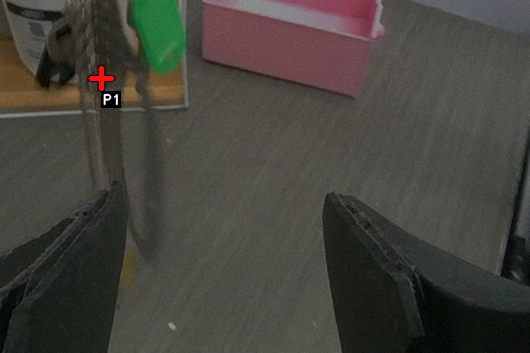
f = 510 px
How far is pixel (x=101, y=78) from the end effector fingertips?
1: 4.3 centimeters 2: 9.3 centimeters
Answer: 2
